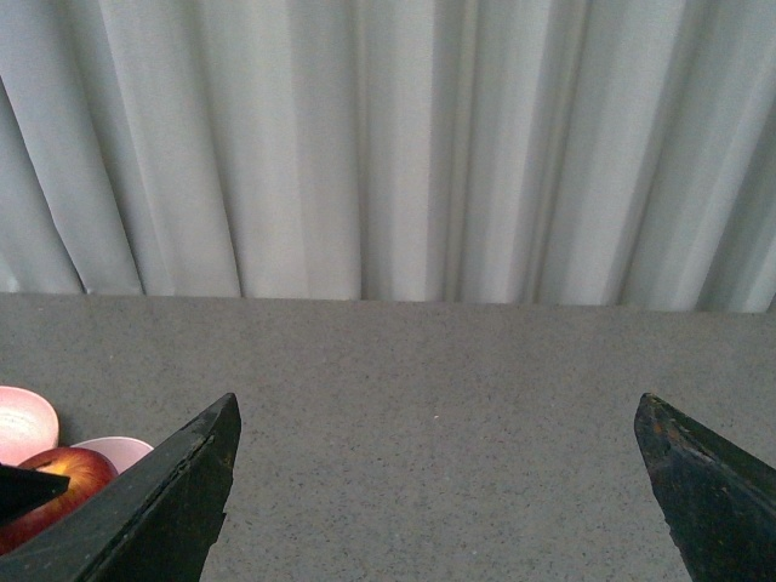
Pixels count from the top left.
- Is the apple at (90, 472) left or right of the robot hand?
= left
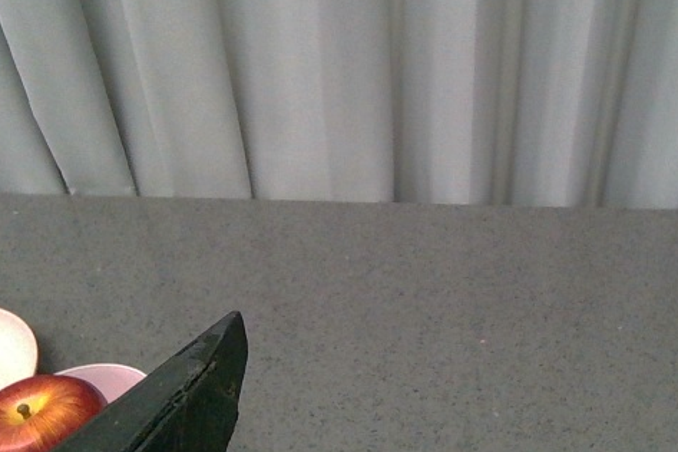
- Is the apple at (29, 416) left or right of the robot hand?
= left
